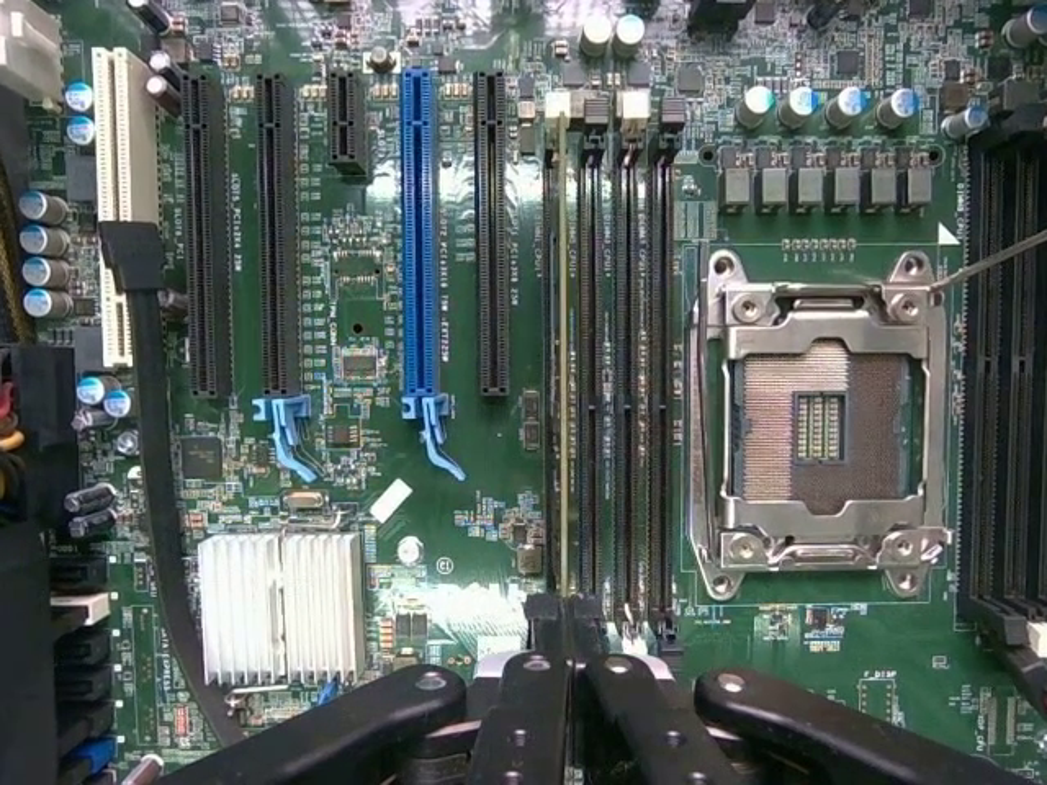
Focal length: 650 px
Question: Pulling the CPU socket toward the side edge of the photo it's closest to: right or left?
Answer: right

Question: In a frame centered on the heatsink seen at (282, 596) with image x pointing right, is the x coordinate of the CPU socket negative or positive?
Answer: positive

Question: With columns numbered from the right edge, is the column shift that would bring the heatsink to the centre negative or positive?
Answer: negative

